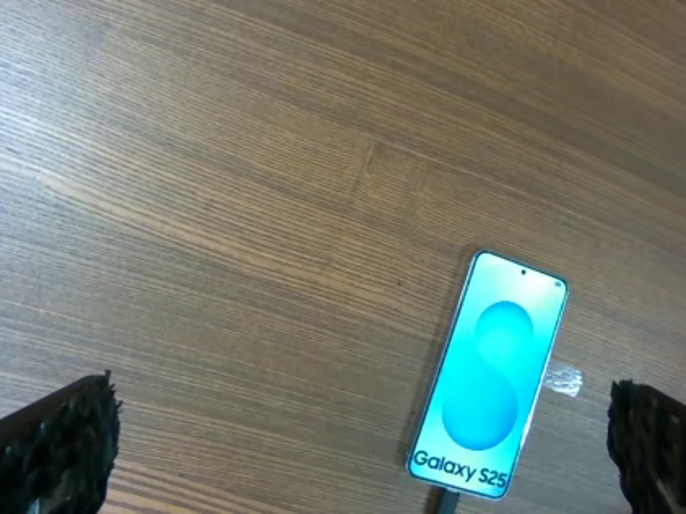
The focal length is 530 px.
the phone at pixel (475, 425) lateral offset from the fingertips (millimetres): 64 right
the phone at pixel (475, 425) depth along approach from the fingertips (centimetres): 17
